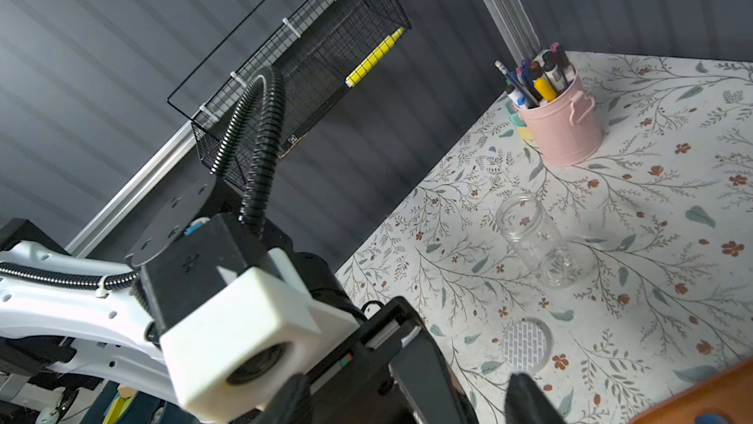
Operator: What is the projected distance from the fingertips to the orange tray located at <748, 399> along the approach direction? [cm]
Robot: 12.7
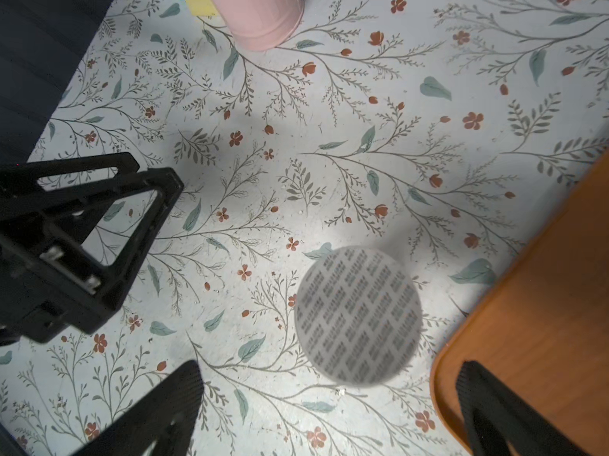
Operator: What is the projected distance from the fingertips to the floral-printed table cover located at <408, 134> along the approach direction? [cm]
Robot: 19.1
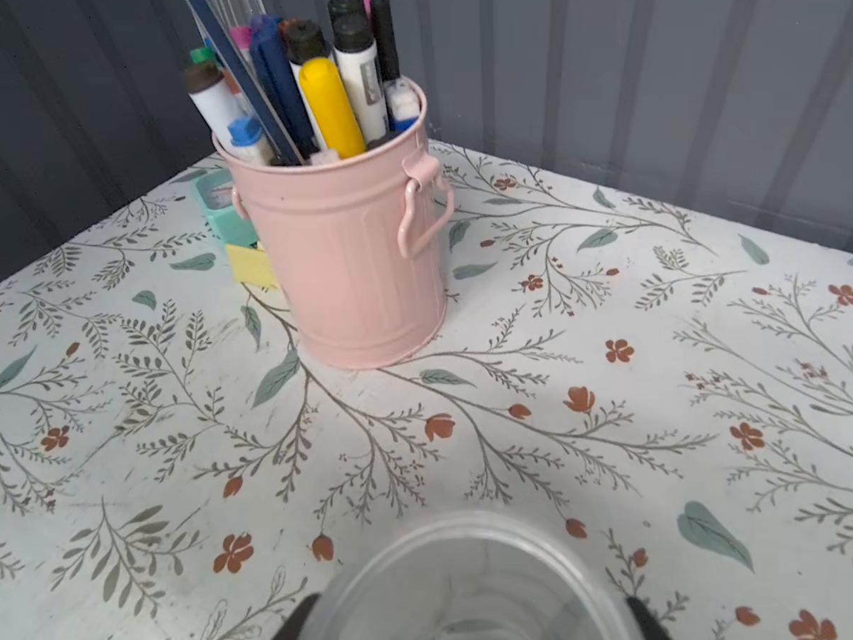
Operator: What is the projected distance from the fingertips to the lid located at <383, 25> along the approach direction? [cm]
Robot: 18.4
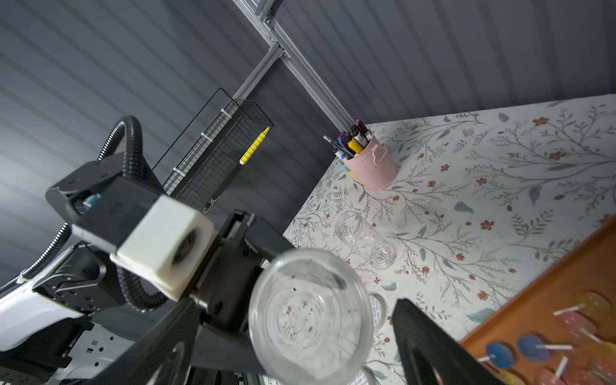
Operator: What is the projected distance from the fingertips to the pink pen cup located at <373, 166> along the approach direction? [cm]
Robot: 40.2
